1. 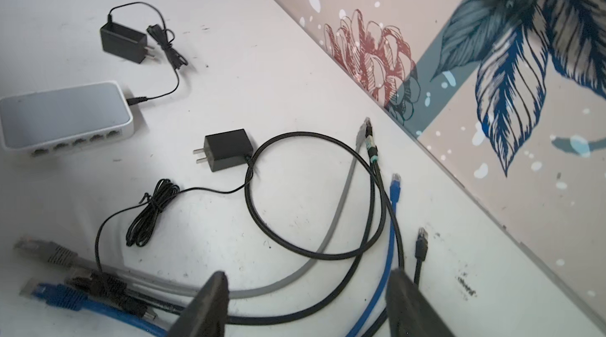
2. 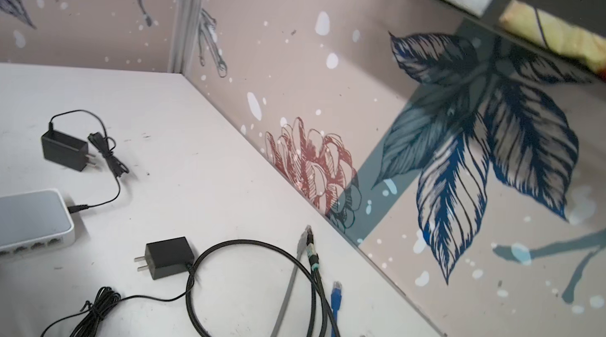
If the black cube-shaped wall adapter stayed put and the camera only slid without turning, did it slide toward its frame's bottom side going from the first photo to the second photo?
No.
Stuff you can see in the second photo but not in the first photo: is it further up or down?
Up.
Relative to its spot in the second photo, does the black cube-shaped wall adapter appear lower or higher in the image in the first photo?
Higher.
